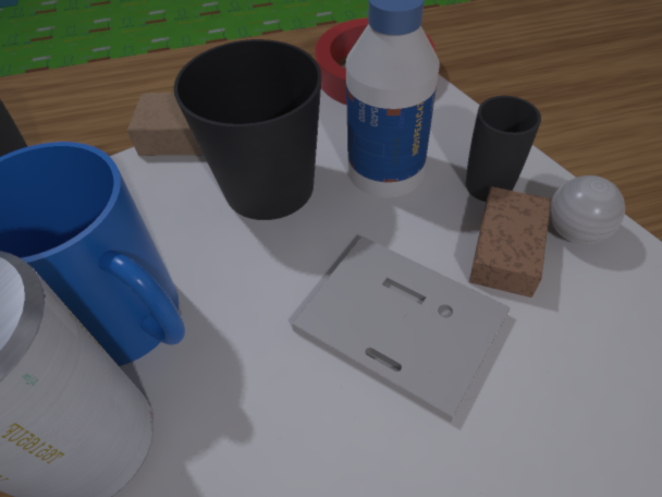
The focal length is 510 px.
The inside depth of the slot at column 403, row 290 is 5 millimetres.
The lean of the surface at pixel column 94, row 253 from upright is 0°.
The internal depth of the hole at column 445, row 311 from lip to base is 4 millimetres.
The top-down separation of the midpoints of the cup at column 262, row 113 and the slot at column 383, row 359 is 159 millimetres.
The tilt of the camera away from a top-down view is 38°.
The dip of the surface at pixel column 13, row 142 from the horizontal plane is 87°.
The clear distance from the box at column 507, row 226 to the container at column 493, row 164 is 5 millimetres.
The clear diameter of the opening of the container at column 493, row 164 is 34 millimetres.
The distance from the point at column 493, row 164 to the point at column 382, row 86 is 89 millimetres.
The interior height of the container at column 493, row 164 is 53 millimetres.
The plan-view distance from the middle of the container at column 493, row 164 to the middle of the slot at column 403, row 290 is 116 millimetres.
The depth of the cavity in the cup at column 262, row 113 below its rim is 82 millimetres.
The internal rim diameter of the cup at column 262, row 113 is 81 millimetres.
